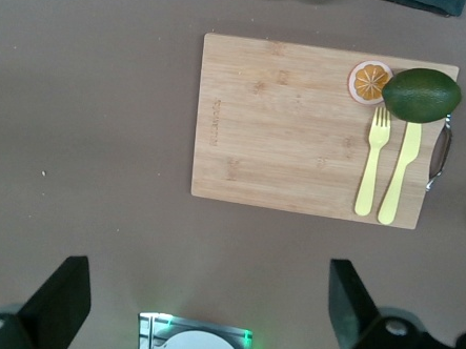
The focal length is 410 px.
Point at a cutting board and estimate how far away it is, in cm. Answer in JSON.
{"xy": [283, 129], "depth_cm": 55.9}
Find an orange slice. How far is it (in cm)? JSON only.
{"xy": [367, 81], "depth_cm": 52.3}
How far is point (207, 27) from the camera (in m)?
0.548
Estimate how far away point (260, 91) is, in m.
0.548
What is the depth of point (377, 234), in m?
0.601
